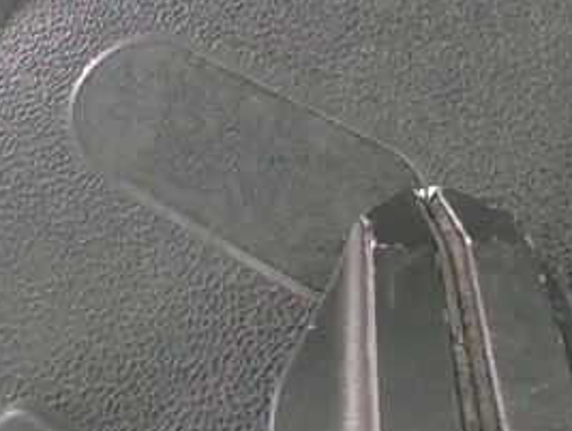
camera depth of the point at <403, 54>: 0.12m.
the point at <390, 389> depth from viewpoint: 0.06m.
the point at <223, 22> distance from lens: 0.12m.
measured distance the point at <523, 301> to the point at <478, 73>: 0.05m.
